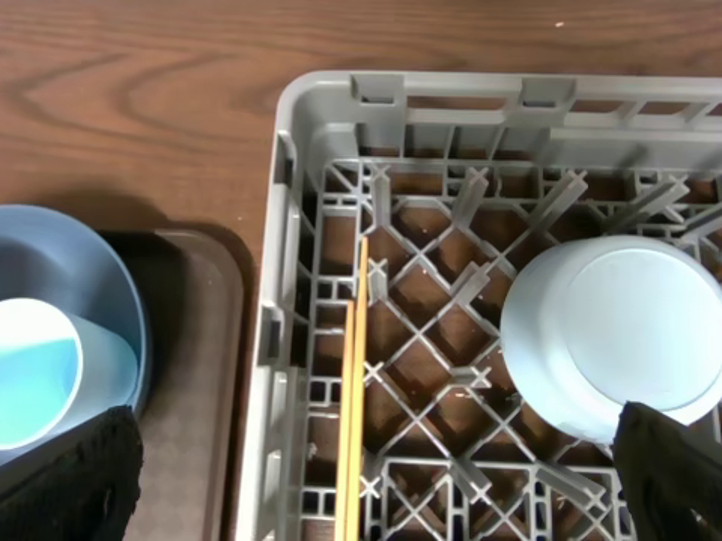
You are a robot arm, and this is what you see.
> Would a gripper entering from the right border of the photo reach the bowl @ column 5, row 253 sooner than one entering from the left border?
no
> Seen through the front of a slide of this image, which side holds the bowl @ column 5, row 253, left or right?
left
